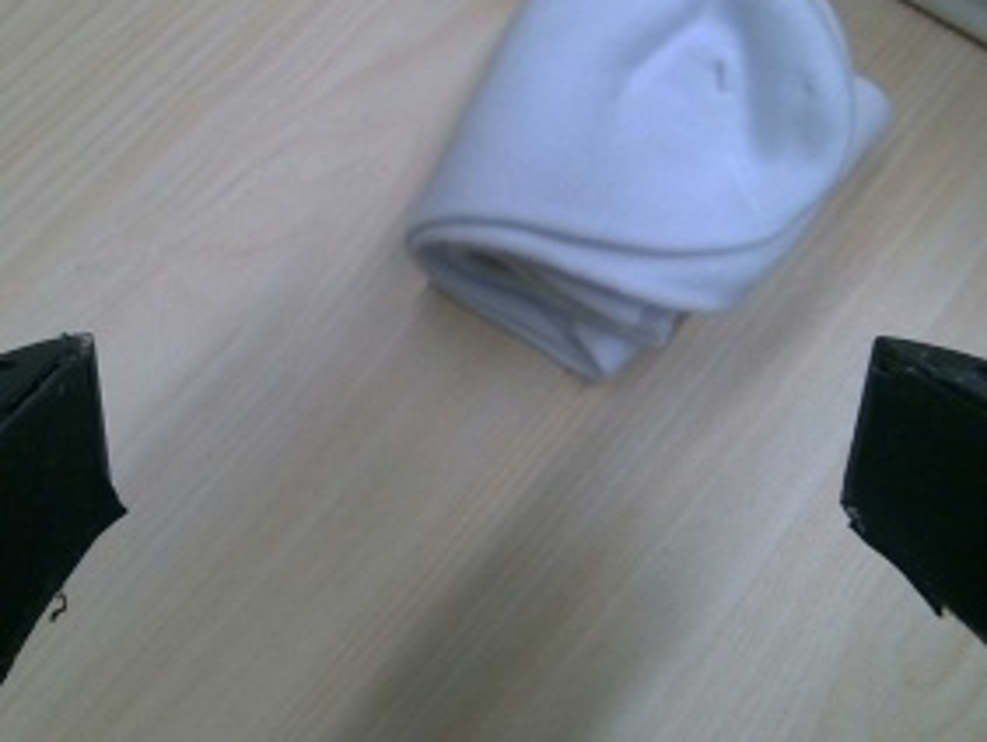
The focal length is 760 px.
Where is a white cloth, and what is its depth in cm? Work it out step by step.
Location: (677, 113)
Edge pixels: (497, 53), (796, 241)
Size in the image = sqrt((796 - 497)**2 + (241 - 53)**2) = 353 px
True size ~ 7.1 cm
Depth = focal length * true size / size in the image = 760 * 7.1 / 353 = 15.3 cm
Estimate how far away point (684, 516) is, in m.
0.166
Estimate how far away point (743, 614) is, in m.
0.159
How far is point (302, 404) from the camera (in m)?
0.180
